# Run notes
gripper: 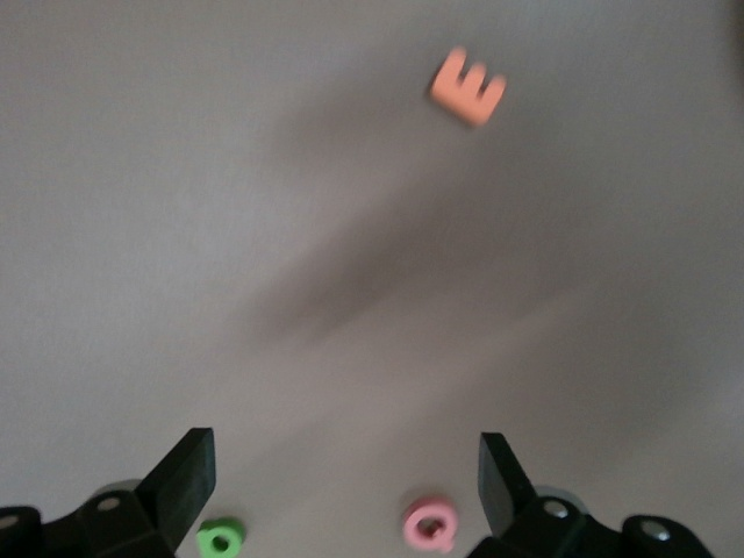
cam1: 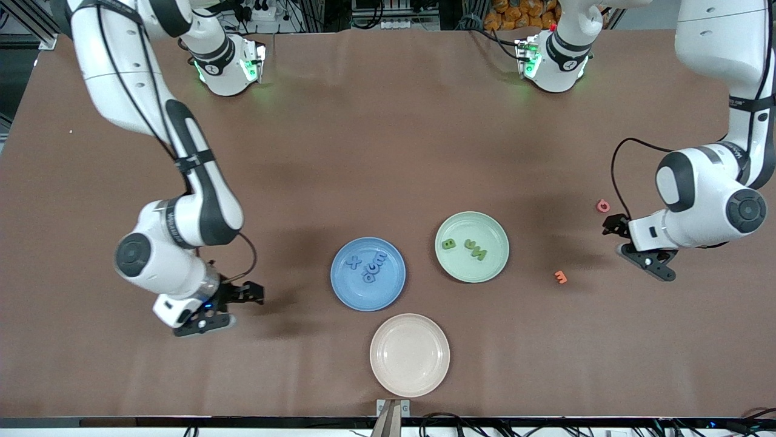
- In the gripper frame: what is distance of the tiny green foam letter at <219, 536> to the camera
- 27 cm
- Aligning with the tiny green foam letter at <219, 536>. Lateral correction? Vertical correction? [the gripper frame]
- 8 cm left, then 10 cm down
